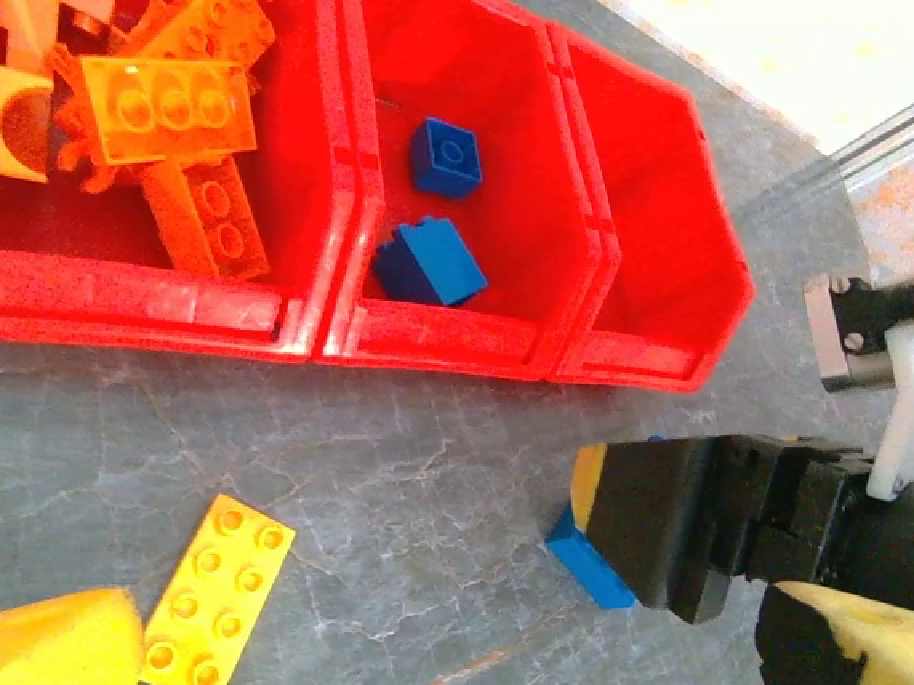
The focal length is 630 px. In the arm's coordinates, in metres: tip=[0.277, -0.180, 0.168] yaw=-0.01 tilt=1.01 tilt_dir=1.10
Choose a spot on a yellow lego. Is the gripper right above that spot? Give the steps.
Yellow lego: at (205, 616)
Spot straight below the gripper: (193, 641)
Gap right in the image ≈ 0.002 m
Gap up in the image ≈ 0.007 m
Image right, in the arm's axes = (cos(yaw), sin(yaw)) = (cos(-0.01), sin(-0.01)) = (1.000, -0.010)
Image up, in the arm's axes = (-sin(yaw), cos(yaw)) = (0.010, 1.000)
Move = gap right · image right + gap up · image up = 0.002 · (1.000, -0.010) + 0.007 · (0.010, 1.000) = (0.002, 0.007) m
Target = tip + move = (0.277, -0.180) + (0.002, 0.007) = (0.279, -0.173) m
Length of the move = √(0.002² + 0.007²) = 0.007 m
Lined up (within 0.02 m)? 0.007 < 0.02, so yes
